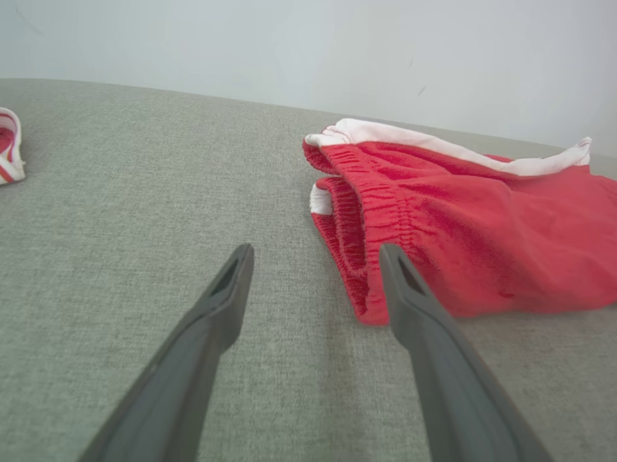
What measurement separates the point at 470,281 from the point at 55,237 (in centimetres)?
21.1

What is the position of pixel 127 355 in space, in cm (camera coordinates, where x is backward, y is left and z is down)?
(-12.3, 7.4, 5.1)

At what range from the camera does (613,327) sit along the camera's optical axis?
0.17 meters

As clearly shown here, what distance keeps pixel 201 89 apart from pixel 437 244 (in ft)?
1.57

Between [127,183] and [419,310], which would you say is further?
[127,183]

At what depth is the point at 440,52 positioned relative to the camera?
1.611 feet

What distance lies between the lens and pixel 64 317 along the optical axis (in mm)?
129

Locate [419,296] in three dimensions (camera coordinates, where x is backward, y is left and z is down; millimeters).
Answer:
(-82, -30, 17)

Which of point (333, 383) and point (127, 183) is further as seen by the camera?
point (127, 183)

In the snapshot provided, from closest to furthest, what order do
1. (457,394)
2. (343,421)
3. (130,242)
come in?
(457,394) → (343,421) → (130,242)

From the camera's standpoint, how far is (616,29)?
47.5 centimetres

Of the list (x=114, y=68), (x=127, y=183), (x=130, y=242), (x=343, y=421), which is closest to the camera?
(x=343, y=421)

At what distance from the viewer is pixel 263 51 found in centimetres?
47.3

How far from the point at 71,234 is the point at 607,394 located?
0.945ft

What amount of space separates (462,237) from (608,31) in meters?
0.62

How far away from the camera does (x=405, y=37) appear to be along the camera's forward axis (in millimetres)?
475

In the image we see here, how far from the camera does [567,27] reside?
0.47m

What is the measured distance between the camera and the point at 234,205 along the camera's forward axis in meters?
0.19

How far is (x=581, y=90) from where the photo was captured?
0.54 m

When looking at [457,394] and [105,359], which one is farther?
[105,359]

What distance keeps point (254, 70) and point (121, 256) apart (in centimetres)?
42.3

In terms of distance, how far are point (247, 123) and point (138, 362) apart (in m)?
0.23

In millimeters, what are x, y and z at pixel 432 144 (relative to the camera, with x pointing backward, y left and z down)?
(-200, -80, -56)
